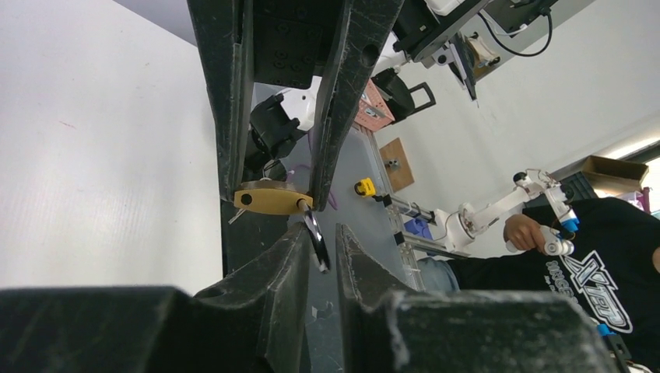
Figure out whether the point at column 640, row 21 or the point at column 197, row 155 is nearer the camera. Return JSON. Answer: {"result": "point at column 197, row 155"}
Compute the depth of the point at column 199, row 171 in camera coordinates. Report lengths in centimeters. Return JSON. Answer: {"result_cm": 54}
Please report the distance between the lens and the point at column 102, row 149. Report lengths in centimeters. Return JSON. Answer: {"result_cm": 44}
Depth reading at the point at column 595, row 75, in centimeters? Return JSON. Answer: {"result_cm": 205}
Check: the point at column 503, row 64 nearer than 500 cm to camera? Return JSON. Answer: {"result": true}
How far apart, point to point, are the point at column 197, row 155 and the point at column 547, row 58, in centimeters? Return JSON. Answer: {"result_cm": 253}
